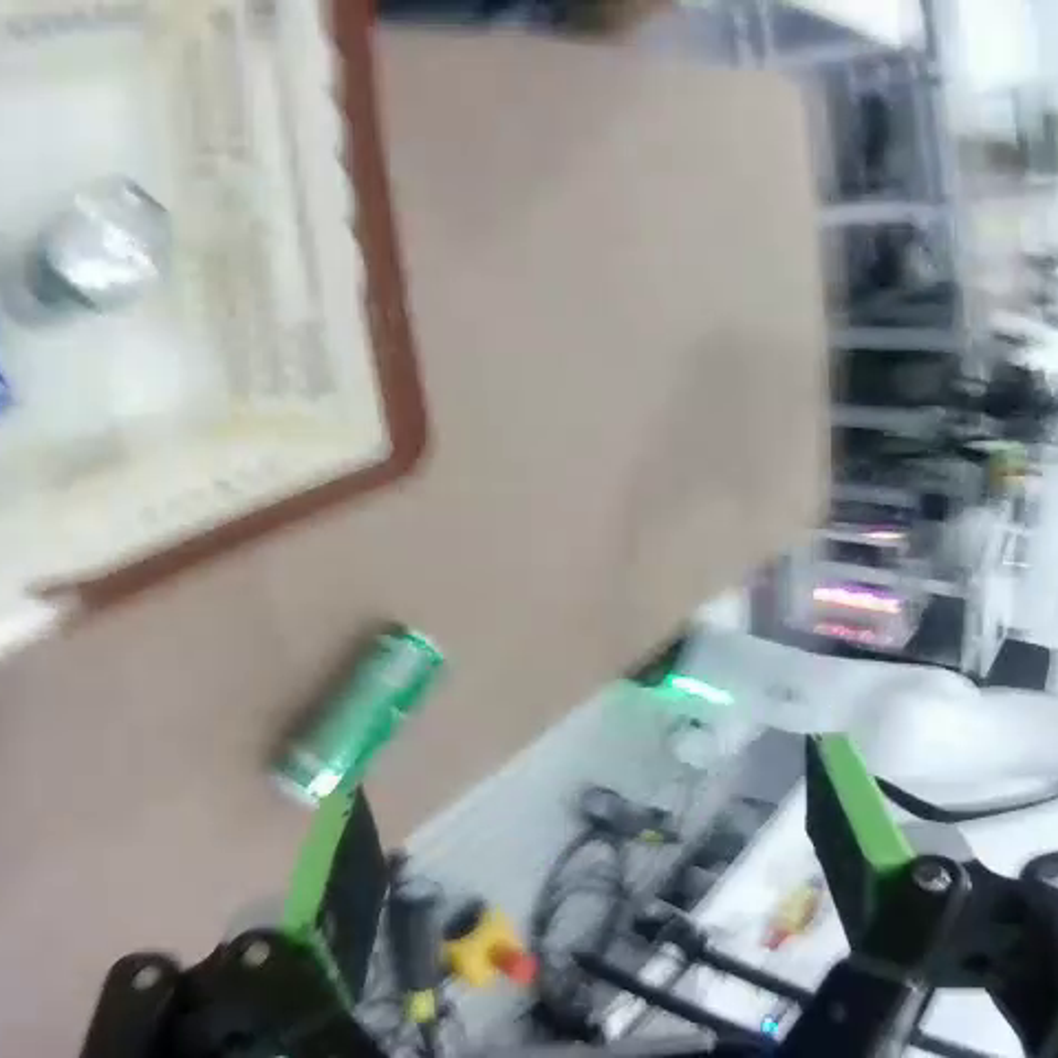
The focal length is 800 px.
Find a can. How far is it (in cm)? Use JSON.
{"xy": [329, 754], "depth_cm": 51.2}
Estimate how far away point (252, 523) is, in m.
0.271
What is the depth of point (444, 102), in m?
0.539
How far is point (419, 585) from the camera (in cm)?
61.3
